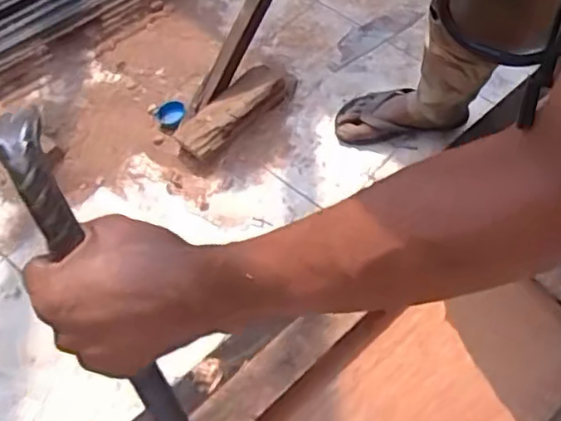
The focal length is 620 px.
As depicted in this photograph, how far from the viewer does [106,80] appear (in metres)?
1.380

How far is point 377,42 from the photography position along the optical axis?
1.321m

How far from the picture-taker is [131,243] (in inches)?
16.89

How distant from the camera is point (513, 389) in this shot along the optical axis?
0.909m

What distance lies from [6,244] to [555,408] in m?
0.938

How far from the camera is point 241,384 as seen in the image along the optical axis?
941 mm

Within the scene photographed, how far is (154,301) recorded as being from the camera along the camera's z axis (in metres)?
0.402

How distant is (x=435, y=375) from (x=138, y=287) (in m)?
0.664

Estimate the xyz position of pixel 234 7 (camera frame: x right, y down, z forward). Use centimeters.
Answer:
(-10.0, -47.7, 144.5)

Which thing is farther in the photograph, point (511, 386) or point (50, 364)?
point (50, 364)

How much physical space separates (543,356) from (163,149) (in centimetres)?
79.2

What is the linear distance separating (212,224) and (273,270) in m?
0.834

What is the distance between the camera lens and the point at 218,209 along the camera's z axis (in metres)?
1.188

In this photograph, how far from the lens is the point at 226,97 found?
1231 millimetres

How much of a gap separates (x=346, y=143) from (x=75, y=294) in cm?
84.4

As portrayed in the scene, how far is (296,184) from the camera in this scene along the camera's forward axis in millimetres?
1182

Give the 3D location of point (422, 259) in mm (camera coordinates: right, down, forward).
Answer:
(66, 22, 279)

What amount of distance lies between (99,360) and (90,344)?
0.017m

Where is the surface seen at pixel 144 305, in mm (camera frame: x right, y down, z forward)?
(-74, 53, 403)
